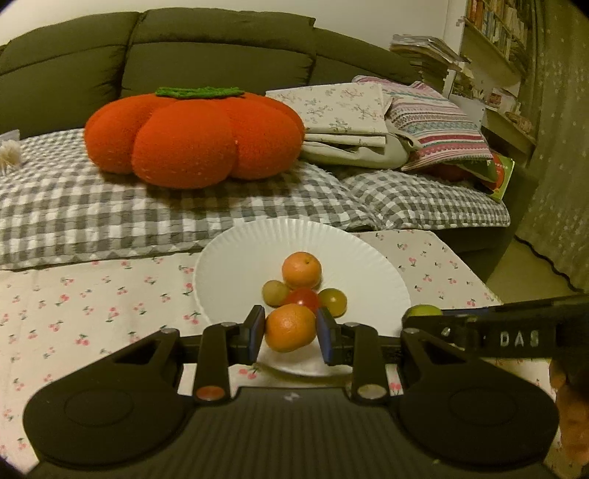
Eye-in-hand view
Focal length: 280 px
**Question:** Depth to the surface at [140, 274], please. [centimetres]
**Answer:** about 26.8 centimetres

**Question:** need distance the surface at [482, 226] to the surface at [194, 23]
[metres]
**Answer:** about 1.017 metres

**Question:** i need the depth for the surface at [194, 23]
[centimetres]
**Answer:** about 58.2 centimetres

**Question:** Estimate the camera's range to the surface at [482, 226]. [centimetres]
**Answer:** about 60.6 centimetres

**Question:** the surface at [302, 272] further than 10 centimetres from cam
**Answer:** yes

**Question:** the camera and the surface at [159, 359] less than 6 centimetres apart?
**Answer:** no

